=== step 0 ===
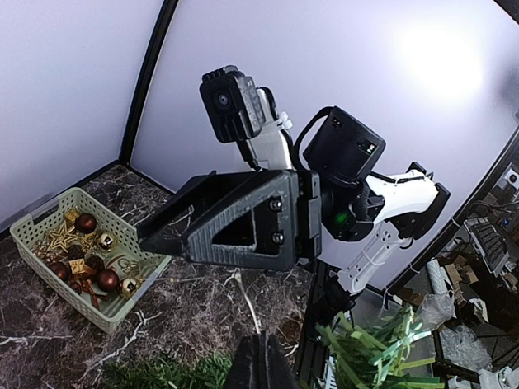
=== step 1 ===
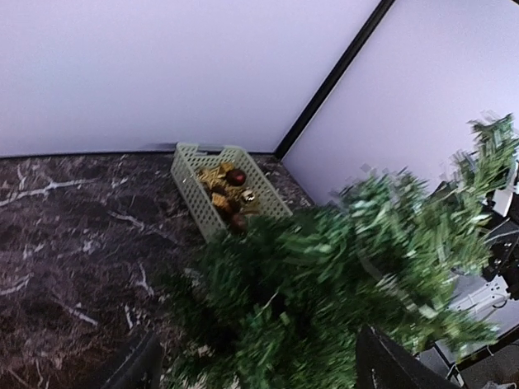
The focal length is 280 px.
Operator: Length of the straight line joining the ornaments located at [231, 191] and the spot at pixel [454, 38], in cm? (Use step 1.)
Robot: About 80.4 centimetres.
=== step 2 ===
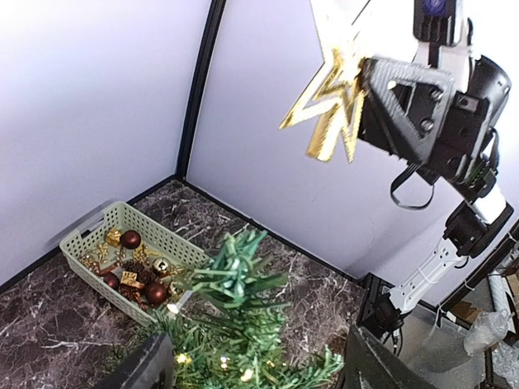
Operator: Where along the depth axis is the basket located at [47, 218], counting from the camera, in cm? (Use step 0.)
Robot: About 50.1 centimetres.
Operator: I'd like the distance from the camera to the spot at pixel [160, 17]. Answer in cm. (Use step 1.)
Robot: About 46.6 centimetres.
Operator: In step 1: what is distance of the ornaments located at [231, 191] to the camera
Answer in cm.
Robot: About 72.8 centimetres.
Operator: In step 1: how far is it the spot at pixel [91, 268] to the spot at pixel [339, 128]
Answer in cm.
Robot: About 84.6 centimetres.
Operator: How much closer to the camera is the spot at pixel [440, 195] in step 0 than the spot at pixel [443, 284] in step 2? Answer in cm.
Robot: 30.2 centimetres.
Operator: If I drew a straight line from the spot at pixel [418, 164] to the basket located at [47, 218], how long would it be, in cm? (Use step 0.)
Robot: About 76.3 centimetres.
